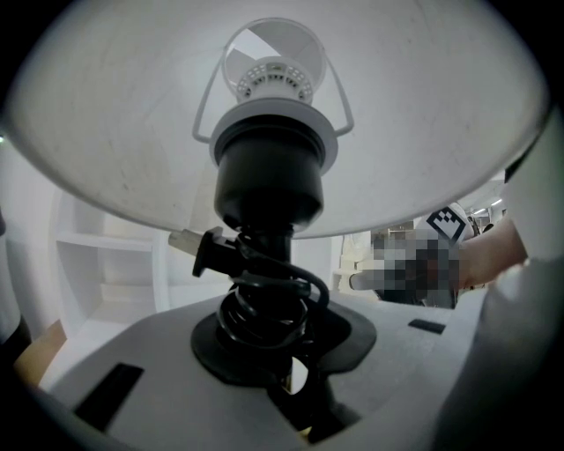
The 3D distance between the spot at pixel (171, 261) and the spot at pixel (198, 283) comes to 0.14 m.
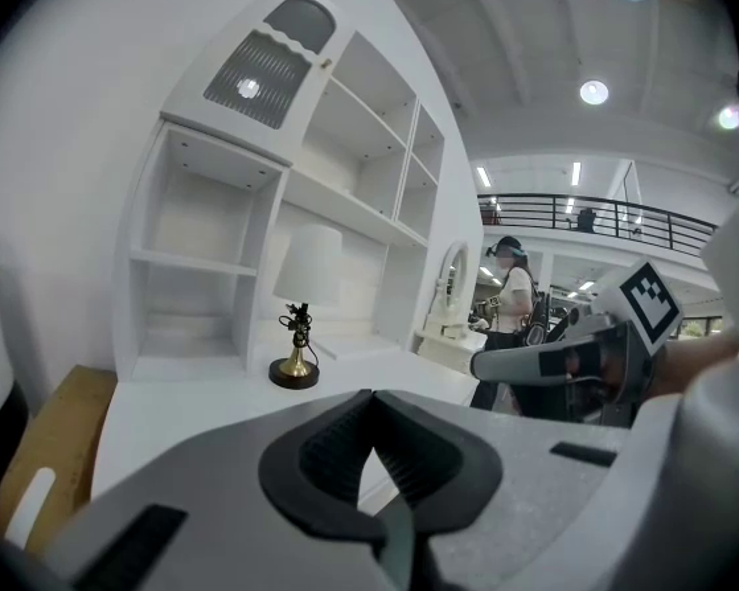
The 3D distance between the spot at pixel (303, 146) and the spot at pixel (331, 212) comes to 0.27 m.
